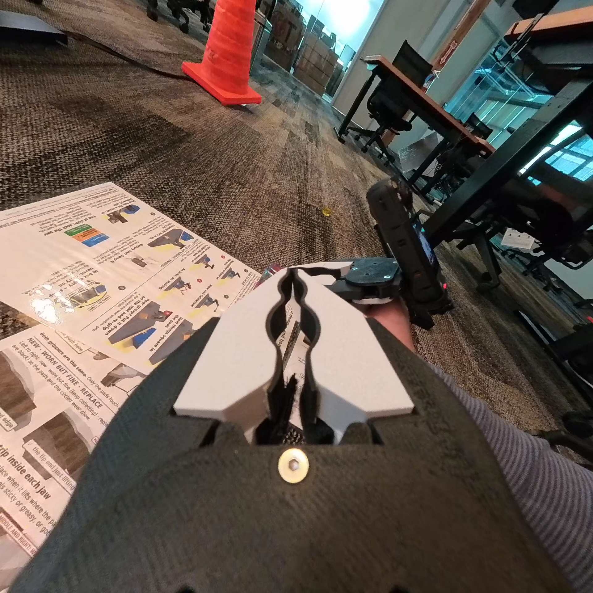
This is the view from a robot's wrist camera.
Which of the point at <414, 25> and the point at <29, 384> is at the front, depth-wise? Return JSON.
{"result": "point at <29, 384>"}

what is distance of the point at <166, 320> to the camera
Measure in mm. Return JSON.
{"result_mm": 350}

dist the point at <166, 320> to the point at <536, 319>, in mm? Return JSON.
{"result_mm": 2256}

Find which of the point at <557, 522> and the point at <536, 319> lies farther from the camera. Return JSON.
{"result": "point at <536, 319>"}

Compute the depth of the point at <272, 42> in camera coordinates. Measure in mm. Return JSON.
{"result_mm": 4879}

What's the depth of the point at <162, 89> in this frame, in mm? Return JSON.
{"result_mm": 924}

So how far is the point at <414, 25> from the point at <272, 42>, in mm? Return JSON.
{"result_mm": 2667}

